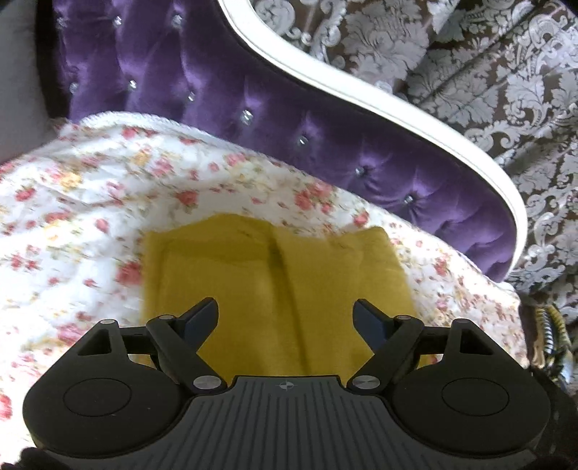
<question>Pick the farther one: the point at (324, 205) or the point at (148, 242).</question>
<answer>the point at (324, 205)</answer>
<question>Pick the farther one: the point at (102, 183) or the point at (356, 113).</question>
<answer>the point at (356, 113)</answer>
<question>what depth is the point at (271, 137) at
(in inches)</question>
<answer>about 15 inches</answer>
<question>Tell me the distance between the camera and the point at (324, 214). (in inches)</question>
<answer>about 13 inches</answer>
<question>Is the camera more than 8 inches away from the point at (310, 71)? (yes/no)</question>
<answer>yes</answer>
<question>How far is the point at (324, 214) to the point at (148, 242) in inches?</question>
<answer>about 9 inches</answer>
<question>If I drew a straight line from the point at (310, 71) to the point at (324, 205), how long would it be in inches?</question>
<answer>about 8 inches</answer>
